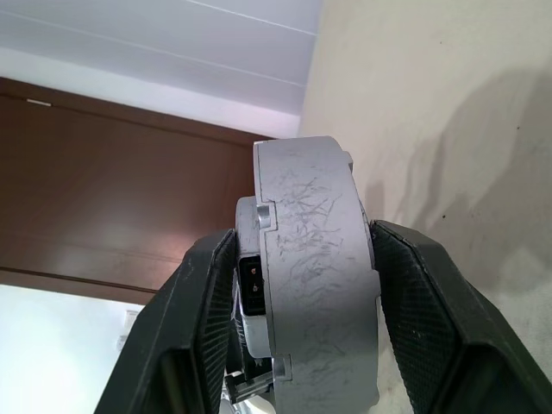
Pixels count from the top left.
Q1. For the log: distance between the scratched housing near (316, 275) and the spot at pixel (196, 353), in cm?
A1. I get 3.4 centimeters.

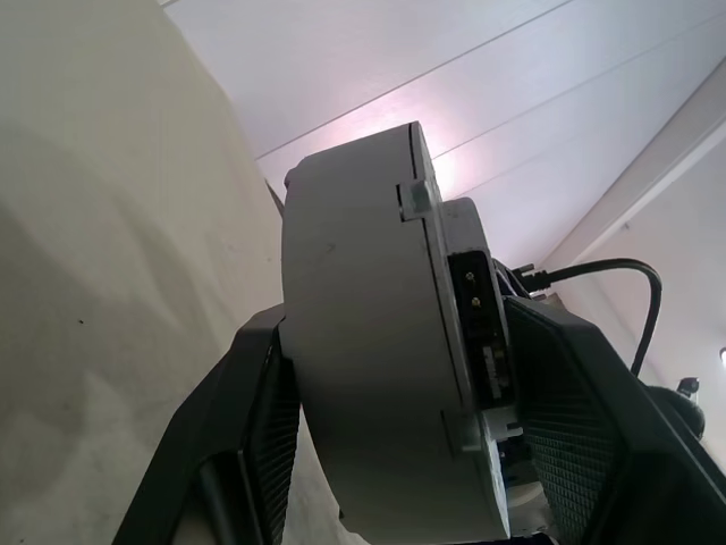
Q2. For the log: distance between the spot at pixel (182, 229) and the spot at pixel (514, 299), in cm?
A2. I get 21.9 centimeters.

